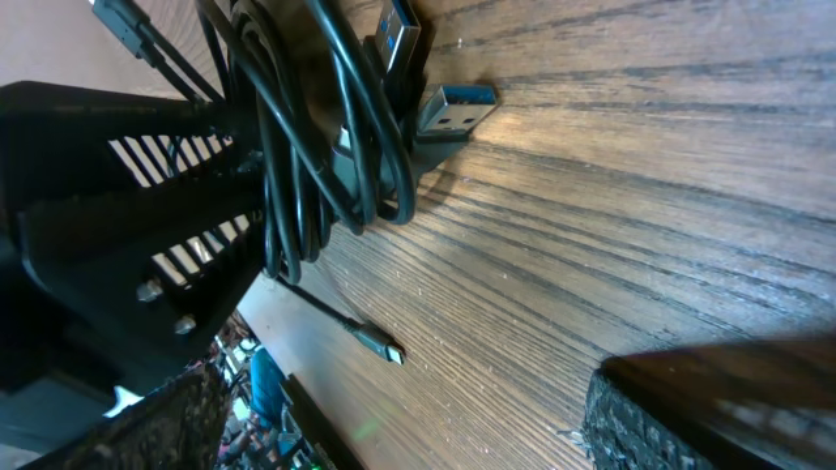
Prompt: Lining up with the silver USB plug at (399, 26) — what's the left/right and up/down move for the gripper?
[a] 3 mm to the left and 74 mm down
[b] 3 mm to the left and 74 mm up
Response: b

Prompt: how far ahead of the gripper tips is the silver USB plug at (399, 26) along its axis
[a] 28 mm
[b] 14 mm
[c] 7 mm
Response: a

